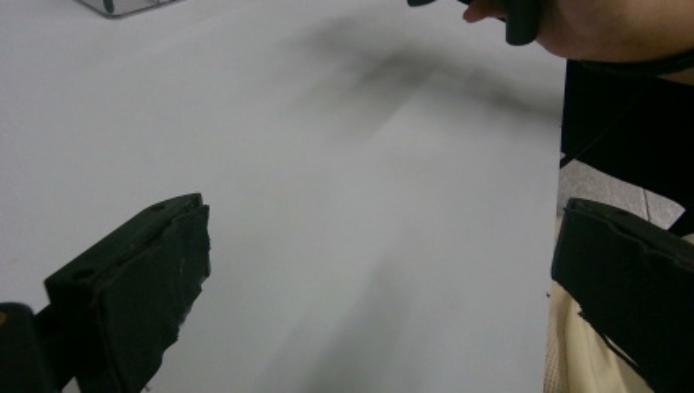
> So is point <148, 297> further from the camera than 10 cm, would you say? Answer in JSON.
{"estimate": false}
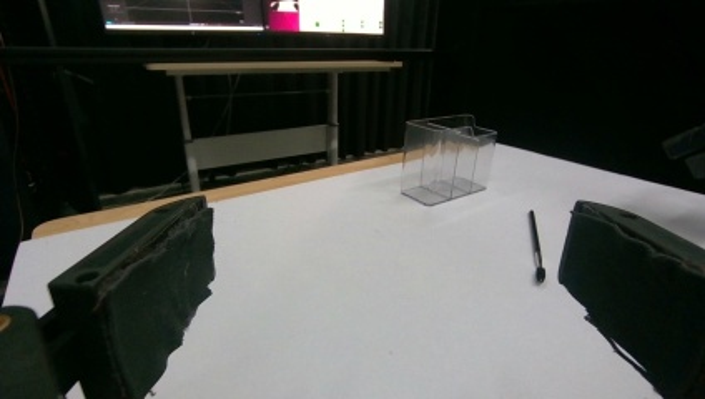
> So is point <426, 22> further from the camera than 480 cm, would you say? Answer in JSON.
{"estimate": false}
